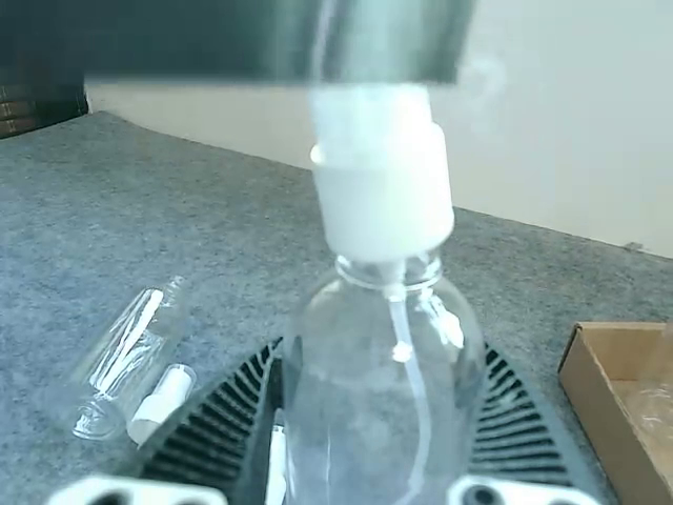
> Depth of the point at (620, 425) from the viewer? Answer in a sentence.
Relative to the camera, the point at (620, 425) sits at a depth of 22.3 cm.
> How far does the camera sit from the point at (617, 295)? Answer in a sentence.
The point at (617, 295) has a depth from the camera of 36.2 cm.
> Need to know the nearer one: the point at (226, 155) or the point at (563, 77). Answer in a sentence.
Between the point at (226, 155) and the point at (563, 77), the one closer to the camera is the point at (563, 77).
> Check: the point at (491, 113) nearer than 20 cm to camera? Write 1 for yes and 0 for no.
0
